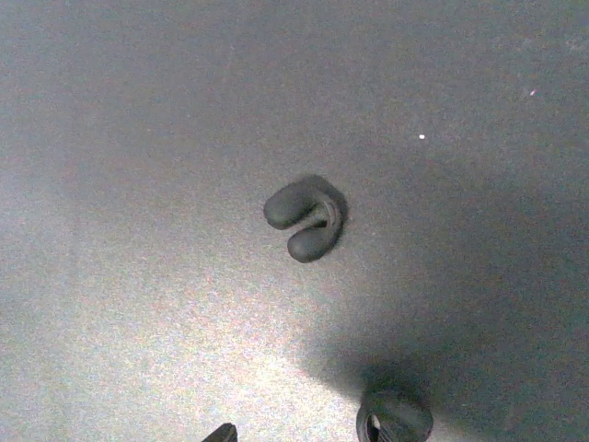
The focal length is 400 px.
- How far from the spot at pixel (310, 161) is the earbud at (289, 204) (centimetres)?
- About 2.1 cm
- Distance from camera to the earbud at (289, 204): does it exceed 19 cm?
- No
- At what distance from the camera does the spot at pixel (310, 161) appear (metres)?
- About 0.142 m
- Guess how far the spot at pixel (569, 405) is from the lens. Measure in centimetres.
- About 11.1 cm
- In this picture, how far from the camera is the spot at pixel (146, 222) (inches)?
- About 6.5 in
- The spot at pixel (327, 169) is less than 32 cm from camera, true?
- Yes
